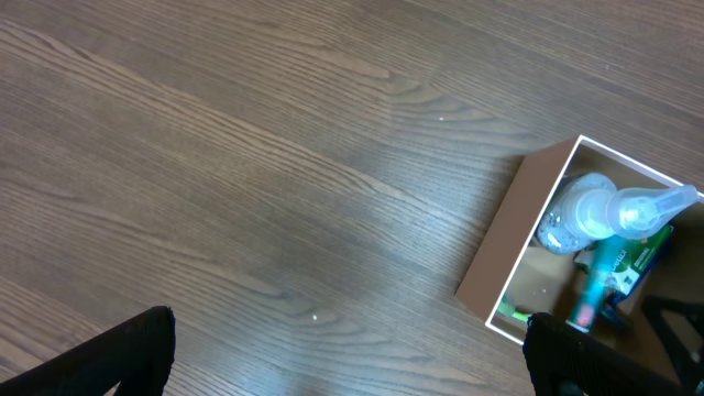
The bottle seen at column 595, row 212 — how far ahead of the fingertips along the approach axis? 16.8 centimeters
